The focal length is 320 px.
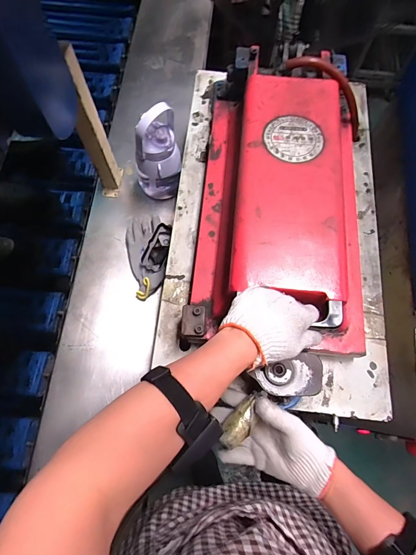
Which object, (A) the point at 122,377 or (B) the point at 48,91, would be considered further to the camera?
(A) the point at 122,377

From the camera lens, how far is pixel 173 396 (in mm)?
301

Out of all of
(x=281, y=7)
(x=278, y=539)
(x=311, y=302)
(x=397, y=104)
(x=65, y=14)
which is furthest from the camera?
(x=281, y=7)

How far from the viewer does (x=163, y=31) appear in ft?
3.490

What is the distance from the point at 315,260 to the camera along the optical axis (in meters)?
0.461

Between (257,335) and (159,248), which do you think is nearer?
(257,335)

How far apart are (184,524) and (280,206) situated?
0.476 meters

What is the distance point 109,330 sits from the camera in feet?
2.337

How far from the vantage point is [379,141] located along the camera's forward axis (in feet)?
2.662

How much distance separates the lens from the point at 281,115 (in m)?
0.566

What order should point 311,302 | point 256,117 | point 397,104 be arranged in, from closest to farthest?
1. point 311,302
2. point 256,117
3. point 397,104

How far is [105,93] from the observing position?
3.260ft

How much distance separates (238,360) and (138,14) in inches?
48.86

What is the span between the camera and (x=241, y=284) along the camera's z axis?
1.458 feet

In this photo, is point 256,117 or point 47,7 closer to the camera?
point 256,117

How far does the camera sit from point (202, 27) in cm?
108.5

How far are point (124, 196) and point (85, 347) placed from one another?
1.286 ft

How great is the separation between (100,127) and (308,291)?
21.63 inches

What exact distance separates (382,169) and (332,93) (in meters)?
0.283

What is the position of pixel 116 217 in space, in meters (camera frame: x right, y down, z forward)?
(-0.228, -0.147, 0.817)

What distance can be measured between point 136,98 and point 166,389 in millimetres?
917

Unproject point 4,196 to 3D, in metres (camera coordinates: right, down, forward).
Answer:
(-0.531, -0.209, 0.861)

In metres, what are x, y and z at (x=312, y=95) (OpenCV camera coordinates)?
(0.188, -0.325, 0.593)
